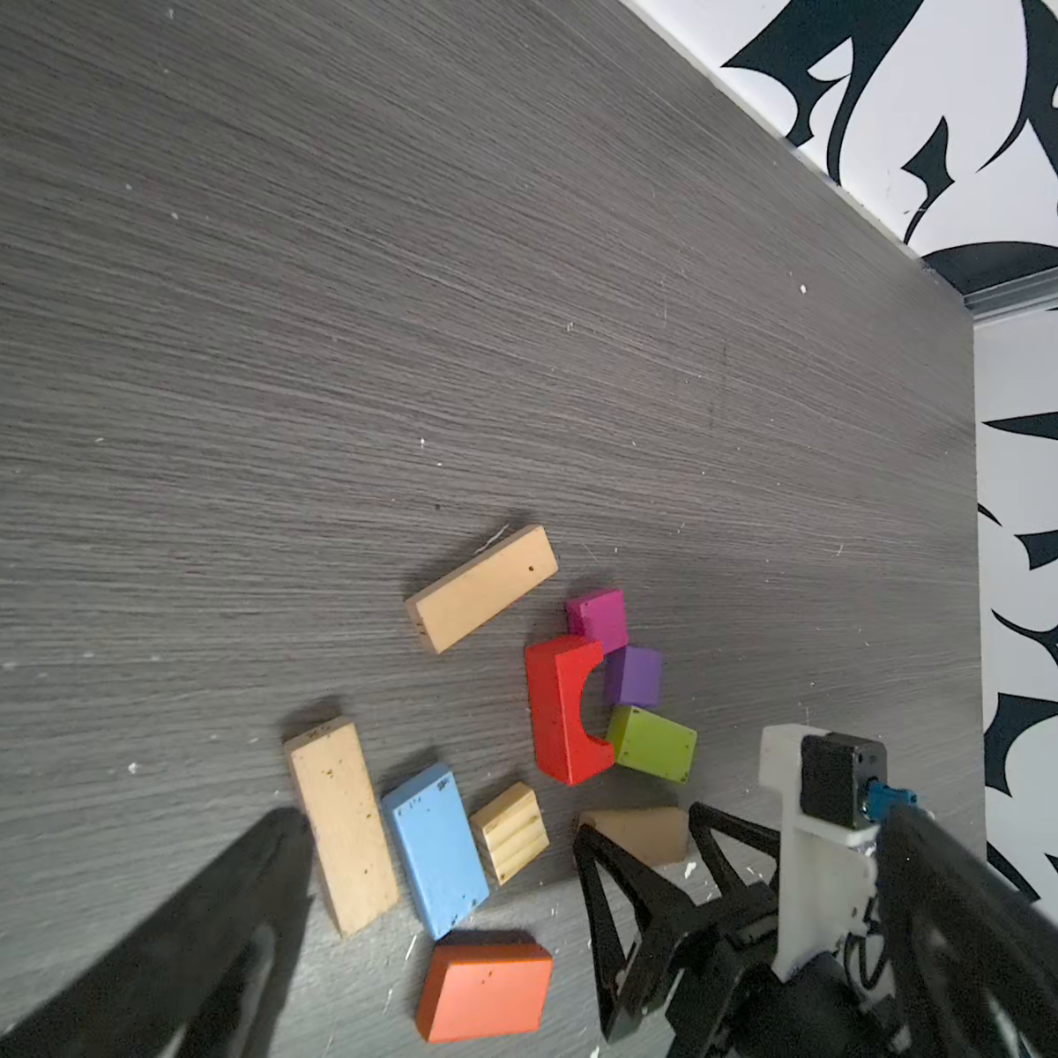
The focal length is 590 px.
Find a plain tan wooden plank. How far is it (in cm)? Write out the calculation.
Pixel: (327, 762)
Endpoints: (317, 727), (370, 921)
Span in the image = √((370 − 317)² + (921 − 727)²) = 201 px
True span ≈ 7.9 cm
Depth = focal length × true span / span in the image = 590 × 7.9 / 201 = 23.2 cm
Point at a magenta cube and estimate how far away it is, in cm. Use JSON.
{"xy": [592, 611], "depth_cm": 32.1}
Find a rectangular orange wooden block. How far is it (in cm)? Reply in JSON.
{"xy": [486, 986], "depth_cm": 26.9}
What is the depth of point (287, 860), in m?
0.09
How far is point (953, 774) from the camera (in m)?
0.64
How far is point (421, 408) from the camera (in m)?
0.28
